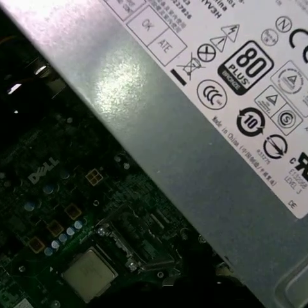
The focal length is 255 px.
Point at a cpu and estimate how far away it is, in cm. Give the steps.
Position in the image: (90, 273)
Edges: (73, 289), (106, 261)
Size in pixels = √((106 − 73)² + (289 − 261)²) = 43 px
Real size ≈ 3.3 cm
Depth = focal length × real size / size in pixels = 255 × 3.3 / 43 = 19.6 cm
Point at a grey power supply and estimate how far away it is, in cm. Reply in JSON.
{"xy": [234, 128], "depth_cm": 6.0}
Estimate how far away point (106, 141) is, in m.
0.199
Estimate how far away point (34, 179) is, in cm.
19.5
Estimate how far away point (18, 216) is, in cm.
19.4
